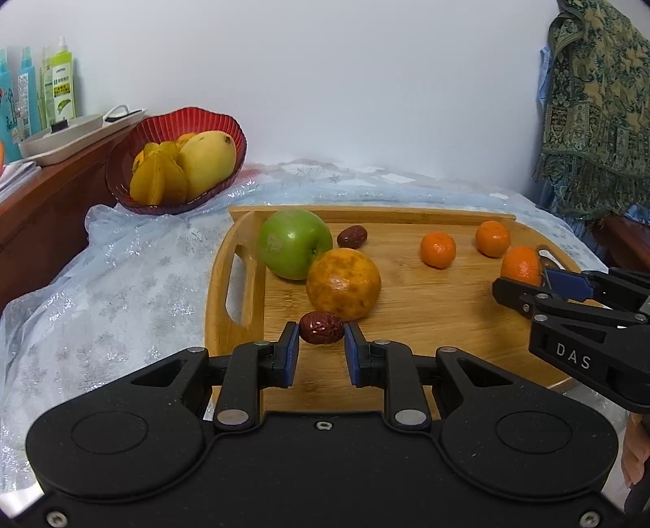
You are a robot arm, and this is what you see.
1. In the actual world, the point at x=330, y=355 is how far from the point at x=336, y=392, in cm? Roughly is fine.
roughly 3 centimetres
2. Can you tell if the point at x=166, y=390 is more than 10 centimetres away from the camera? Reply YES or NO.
NO
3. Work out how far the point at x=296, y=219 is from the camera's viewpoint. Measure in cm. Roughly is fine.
roughly 23 centimetres
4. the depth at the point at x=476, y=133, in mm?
roughly 599 millimetres
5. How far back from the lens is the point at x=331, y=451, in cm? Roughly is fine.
roughly 5 centimetres
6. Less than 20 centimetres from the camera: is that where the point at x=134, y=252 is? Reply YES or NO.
NO
